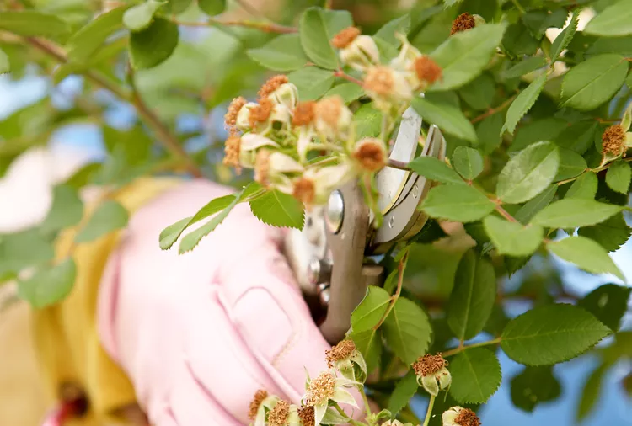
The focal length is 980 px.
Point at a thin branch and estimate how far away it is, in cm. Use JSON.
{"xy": [128, 98], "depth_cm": 68.0}
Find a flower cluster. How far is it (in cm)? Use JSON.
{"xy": [324, 123], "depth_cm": 39.0}
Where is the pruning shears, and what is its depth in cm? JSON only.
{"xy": [356, 234], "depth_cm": 48.3}
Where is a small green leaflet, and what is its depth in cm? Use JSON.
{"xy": [551, 334], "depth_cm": 48.2}
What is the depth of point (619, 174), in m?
0.463
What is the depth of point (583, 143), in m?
0.491
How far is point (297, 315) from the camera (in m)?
0.506
